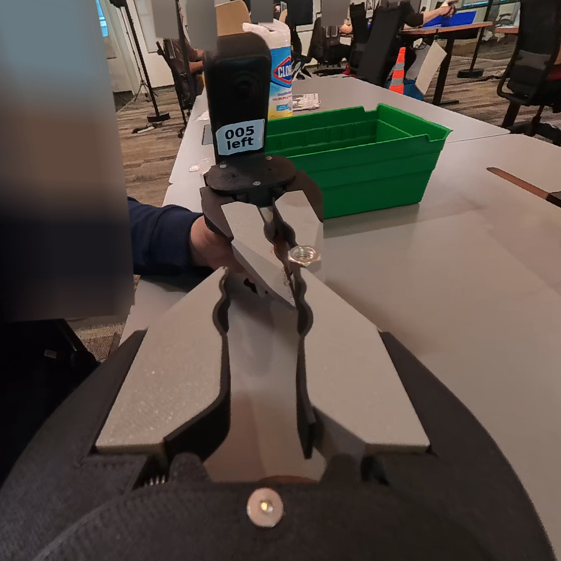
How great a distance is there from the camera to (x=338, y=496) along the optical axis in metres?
0.05

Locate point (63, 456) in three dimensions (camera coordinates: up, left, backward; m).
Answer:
(-0.035, 0.043, -0.056)

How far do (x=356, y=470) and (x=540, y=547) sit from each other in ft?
0.10

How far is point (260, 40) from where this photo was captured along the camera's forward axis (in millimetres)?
209

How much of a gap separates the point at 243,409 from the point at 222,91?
0.24 metres

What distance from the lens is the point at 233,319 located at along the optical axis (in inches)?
12.58

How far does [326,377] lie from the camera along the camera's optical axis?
78 mm

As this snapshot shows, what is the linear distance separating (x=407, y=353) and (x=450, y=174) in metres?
0.58

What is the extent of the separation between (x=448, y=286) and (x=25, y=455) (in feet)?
1.20

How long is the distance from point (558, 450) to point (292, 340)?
0.657ft

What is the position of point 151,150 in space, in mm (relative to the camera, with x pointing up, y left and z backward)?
(1557, 1586, -3706)

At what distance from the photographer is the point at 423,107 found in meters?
0.95

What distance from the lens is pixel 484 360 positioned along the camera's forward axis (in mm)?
262

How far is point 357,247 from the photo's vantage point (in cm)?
41.0

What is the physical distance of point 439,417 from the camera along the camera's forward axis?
0.226 ft

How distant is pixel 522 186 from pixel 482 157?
0.14 metres

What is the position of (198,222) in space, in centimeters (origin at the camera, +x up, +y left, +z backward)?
(6.1, 9.1, -33.0)

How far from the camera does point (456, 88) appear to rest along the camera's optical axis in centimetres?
463.5
